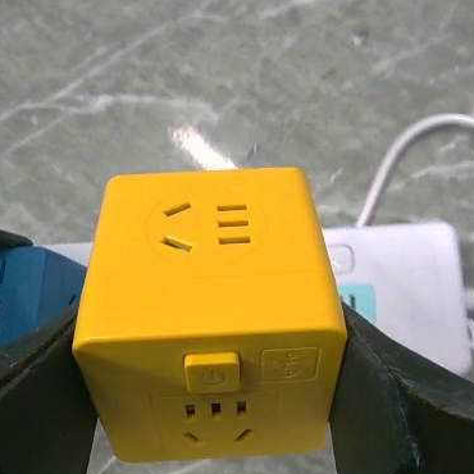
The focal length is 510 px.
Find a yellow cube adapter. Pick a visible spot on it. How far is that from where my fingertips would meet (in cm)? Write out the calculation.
Where the fingertips would meet: at (214, 304), depth ≈ 14.9 cm
Yellow cube adapter: at (210, 331), depth ≈ 10.4 cm
Ahead = object depth - fingertip depth = 10.4 - 14.9 = -4.5 cm
Right of the fingertips ≈ 0.1 cm
Down from the fingertips ≈ 0.0 cm
Straight-line distance = √(ahead² + right² + down²) = √((-4.5)² + 0.1² + 0.0²) = 4.5 cm
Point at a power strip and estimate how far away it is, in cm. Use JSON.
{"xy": [397, 273], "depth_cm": 25.3}
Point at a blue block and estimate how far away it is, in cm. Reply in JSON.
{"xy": [1, 292], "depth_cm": 24.5}
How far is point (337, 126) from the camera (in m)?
0.326
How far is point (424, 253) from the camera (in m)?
0.251
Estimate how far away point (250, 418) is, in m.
0.125
